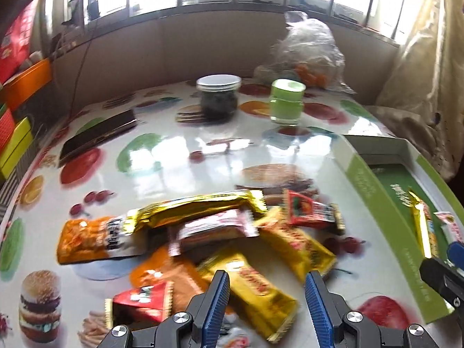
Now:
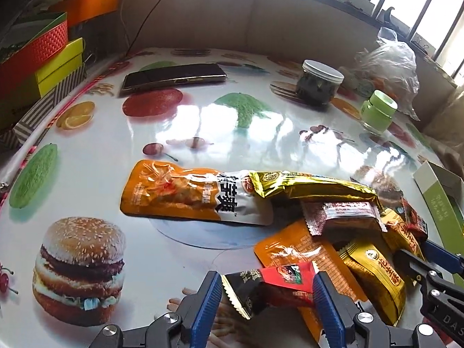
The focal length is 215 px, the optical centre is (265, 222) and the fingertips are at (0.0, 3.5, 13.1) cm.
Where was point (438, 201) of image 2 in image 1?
[361, 176]
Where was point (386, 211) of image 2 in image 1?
[270, 211]
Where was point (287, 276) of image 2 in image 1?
[138, 296]
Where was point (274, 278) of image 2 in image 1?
[124, 300]
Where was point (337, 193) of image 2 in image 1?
[195, 211]
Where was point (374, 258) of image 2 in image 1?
[235, 268]
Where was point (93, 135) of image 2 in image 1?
[43, 205]
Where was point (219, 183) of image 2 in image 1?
[107, 228]
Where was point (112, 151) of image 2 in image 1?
[53, 217]
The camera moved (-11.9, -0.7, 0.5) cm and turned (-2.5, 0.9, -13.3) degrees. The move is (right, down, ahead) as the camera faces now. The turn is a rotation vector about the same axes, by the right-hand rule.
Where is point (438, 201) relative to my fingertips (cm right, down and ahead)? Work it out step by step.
Same point in image 1: (361, 176)
Lens distortion: too large to triangulate
Depth by eye ≈ 22.3 cm
Right of the camera ≈ 23.7 cm
Down from the camera ≈ -2.8 cm
Offset = (right, down, depth) - fingertips = (23.7, -2.8, 22.3) - (0.0, 3.5, 13.1) = (23.7, -6.3, 9.2) cm
Between the fingers? no
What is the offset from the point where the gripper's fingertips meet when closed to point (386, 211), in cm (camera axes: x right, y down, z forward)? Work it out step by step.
Same point in image 1: (270, 211)
Lens distortion: too large to triangulate
Depth by eye ≈ 19.2 cm
Right of the camera ≈ 12.2 cm
Down from the camera ≈ -1.0 cm
Offset = (right, down, depth) - fingertips = (12.2, -1.0, 19.2) - (0.0, 3.5, 13.1) = (12.2, -4.5, 6.1) cm
Between the fingers? no
